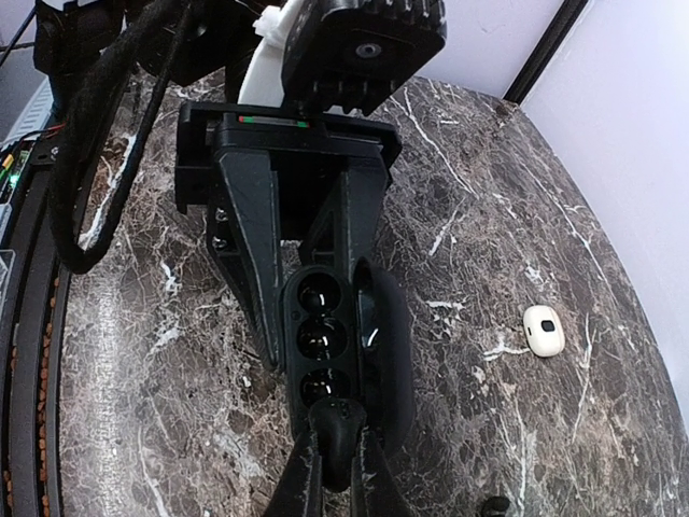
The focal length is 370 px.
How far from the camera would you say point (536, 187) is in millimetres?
491

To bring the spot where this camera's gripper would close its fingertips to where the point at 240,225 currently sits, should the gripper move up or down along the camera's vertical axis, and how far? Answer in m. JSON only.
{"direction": "up", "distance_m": 0.064}

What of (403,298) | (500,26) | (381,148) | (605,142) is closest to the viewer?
(403,298)

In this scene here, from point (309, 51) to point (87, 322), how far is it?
244mm

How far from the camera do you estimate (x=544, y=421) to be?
283 mm

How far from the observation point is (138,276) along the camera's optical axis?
0.26 metres

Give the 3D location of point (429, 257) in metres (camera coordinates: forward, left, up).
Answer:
(0.349, -0.091, 0.001)

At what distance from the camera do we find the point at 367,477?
0.07 m

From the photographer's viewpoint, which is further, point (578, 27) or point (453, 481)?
point (578, 27)

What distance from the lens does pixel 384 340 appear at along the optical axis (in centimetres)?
10.7

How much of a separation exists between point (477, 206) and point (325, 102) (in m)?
0.35

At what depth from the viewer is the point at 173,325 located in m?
0.25

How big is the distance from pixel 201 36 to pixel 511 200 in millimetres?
416

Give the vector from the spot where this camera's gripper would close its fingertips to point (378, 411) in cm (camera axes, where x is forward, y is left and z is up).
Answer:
(0.9, -1.3, 0.7)

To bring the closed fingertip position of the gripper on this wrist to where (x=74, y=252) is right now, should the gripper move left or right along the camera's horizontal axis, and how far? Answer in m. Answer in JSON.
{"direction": "left", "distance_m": 0.080}

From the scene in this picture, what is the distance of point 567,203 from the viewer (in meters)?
0.50

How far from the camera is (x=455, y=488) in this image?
0.23 metres

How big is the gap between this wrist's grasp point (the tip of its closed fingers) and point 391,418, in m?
0.02

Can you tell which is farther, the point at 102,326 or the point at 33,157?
the point at 33,157

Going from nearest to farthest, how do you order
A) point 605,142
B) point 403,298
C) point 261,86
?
point 403,298
point 261,86
point 605,142

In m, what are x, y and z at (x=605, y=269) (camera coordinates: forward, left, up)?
(0.440, -0.397, -0.015)

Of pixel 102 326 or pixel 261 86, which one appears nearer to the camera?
pixel 261 86

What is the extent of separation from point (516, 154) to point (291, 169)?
509 millimetres

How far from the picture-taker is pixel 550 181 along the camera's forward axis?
1.704 feet

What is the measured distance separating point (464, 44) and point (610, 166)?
0.35 m

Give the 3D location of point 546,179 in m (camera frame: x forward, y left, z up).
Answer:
(0.517, -0.341, 0.129)

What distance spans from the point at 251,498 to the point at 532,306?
32.4 centimetres
